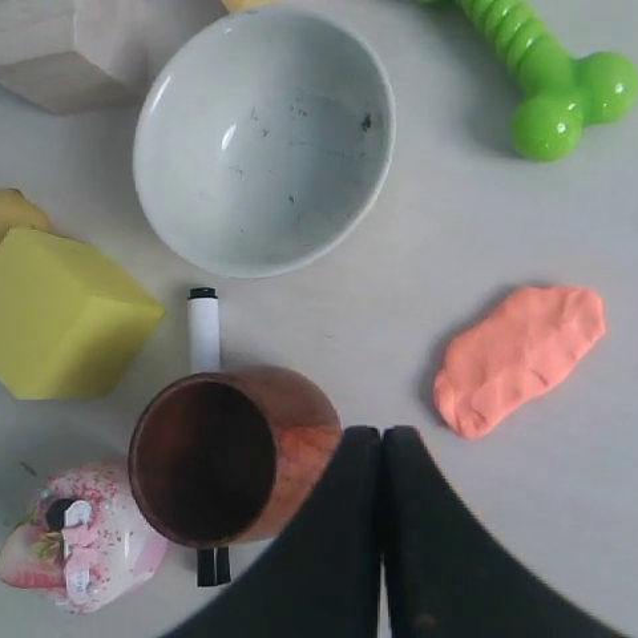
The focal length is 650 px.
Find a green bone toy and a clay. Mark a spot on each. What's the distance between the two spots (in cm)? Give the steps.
Green bone toy: at (570, 93), depth ≈ 28.7 cm
Clay: at (512, 358), depth ≈ 29.1 cm
Offset in the image plane ≈ 11.8 cm
Depth offset = 29.1 − 28.7 = 0.4 cm
Distance = √(offset in the image plane² + depth offset²) = √(11.8² + 0.4²) = 11.8 cm
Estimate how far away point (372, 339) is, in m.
0.322
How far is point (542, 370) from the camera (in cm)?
28.7
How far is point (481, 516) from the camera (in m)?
0.296
